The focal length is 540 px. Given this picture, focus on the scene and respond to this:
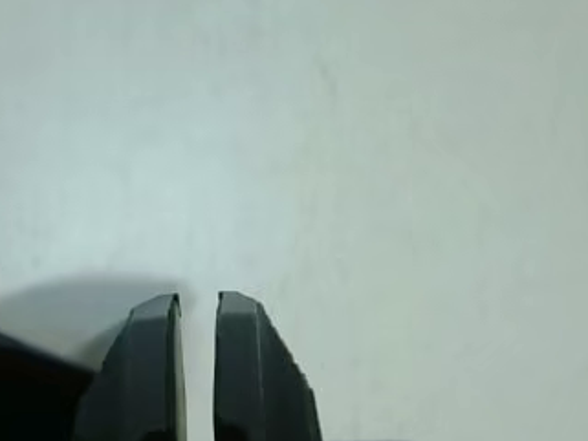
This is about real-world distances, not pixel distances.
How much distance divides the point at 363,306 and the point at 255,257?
4.6 cm

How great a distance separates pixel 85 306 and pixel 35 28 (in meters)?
0.054

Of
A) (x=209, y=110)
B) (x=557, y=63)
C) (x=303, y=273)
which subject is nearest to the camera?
(x=209, y=110)

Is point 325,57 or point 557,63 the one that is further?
point 557,63

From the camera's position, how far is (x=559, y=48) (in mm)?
230

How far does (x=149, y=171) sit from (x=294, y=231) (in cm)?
4.5

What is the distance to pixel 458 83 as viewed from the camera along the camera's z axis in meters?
0.191

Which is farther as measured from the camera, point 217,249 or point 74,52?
point 217,249

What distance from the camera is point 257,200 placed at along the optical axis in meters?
0.140

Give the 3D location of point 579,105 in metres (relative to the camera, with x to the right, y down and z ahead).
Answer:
(0.108, -0.042, 0.244)

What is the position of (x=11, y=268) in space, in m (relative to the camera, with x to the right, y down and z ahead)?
(-0.054, 0.008, 0.099)

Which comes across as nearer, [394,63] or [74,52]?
[74,52]

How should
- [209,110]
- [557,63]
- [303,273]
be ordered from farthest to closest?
[557,63] > [303,273] > [209,110]

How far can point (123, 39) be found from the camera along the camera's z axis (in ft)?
0.375

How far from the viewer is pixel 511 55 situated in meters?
0.209

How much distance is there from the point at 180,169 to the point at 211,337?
40mm

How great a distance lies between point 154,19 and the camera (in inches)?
4.68

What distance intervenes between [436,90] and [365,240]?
0.051 m

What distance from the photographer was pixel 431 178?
18.6cm

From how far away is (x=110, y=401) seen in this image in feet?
0.249

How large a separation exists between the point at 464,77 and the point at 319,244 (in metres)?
0.076

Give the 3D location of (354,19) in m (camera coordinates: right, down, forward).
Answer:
(0.014, -0.051, 0.158)

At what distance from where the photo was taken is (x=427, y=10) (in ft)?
0.583
